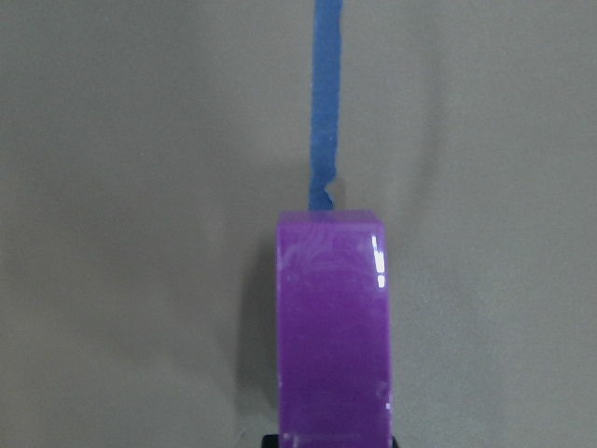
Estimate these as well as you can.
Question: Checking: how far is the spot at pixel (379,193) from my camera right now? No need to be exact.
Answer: 16 cm

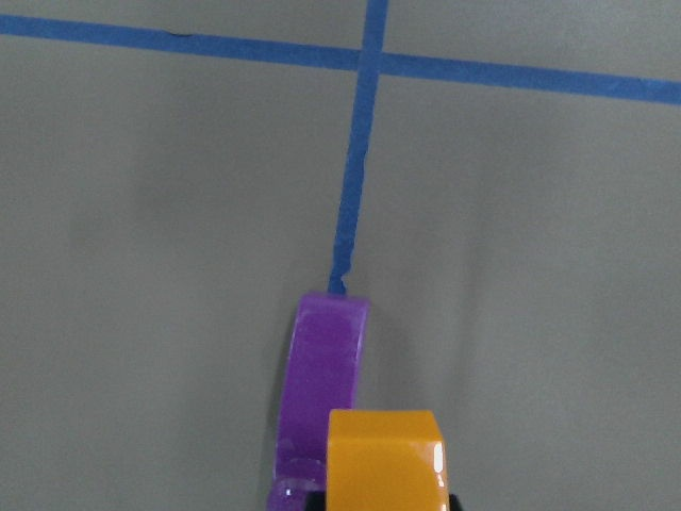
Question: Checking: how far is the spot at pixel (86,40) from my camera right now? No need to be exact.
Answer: 25 cm

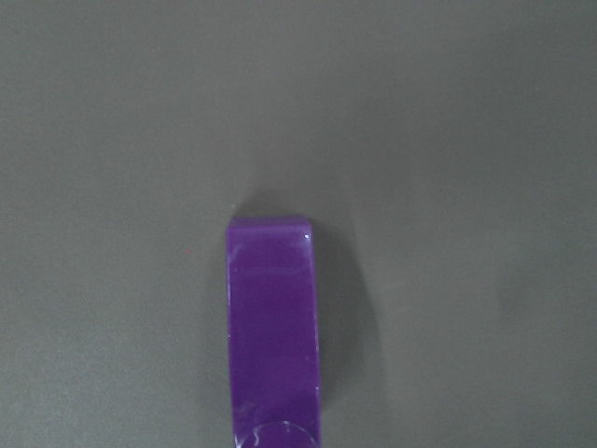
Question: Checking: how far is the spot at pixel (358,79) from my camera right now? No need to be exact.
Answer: 19 cm

